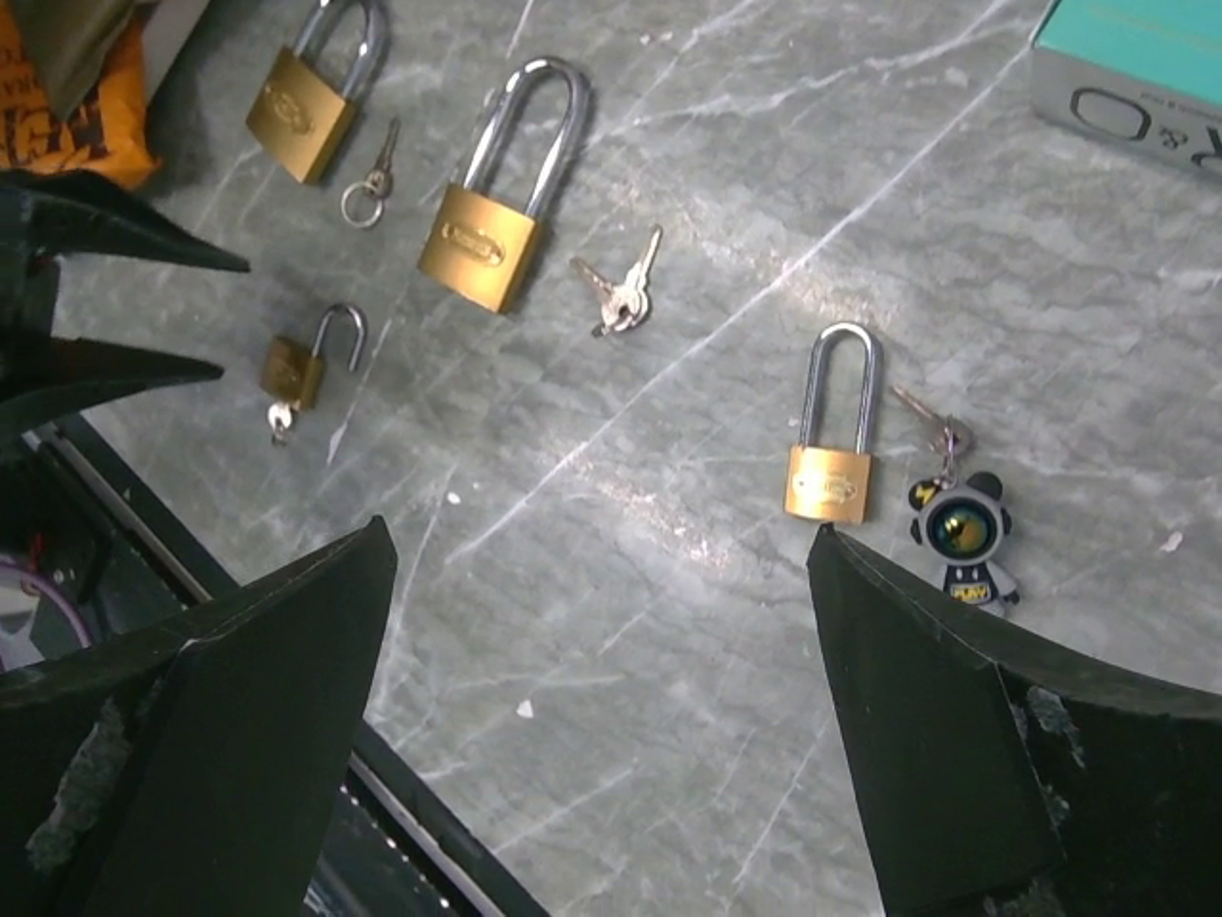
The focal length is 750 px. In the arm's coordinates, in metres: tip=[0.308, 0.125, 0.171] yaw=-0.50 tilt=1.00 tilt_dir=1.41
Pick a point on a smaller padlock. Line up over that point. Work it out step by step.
Smaller padlock: pixel (294, 371)
Spot straight below the gripper: (800, 518)
Error right in the image ~ -0.276 m
Error up in the image ~ 0.075 m
Image right, in the arm's axes = (cos(yaw), sin(yaw)) = (cos(-0.50), sin(-0.50)) = (0.878, -0.479)
Image up, in the arm's axes = (-sin(yaw), cos(yaw)) = (0.479, 0.878)
Move = error right * image right + error up * image up = -0.276 * (0.878, -0.479) + 0.075 * (0.479, 0.878) = (-0.206, 0.198) m
Target = tip + move = (0.308, 0.125) + (-0.206, 0.198) = (0.102, 0.323) m
Length of the move = sqrt((-0.206)**2 + 0.198**2) = 0.286 m
Lined up before the move (within 0.02 m)? 0.286 >= 0.02, so no
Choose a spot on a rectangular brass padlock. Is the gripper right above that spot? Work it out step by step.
Rectangular brass padlock: pixel (482, 243)
Spot straight below the gripper: (800, 518)
Error right in the image ~ -0.143 m
Error up in the image ~ 0.124 m
Image right, in the arm's axes = (cos(yaw), sin(yaw)) = (cos(-0.50), sin(-0.50)) = (0.878, -0.479)
Image up, in the arm's axes = (-sin(yaw), cos(yaw)) = (0.479, 0.878)
Move = error right * image right + error up * image up = -0.143 * (0.878, -0.479) + 0.124 * (0.479, 0.878) = (-0.066, 0.177) m
Target = tip + move = (0.308, 0.125) + (-0.066, 0.177) = (0.242, 0.302) m
Length of the move = sqrt((-0.066)**2 + 0.177**2) = 0.189 m
Lined up (within 0.02 m)? 0.189 >= 0.02, so no
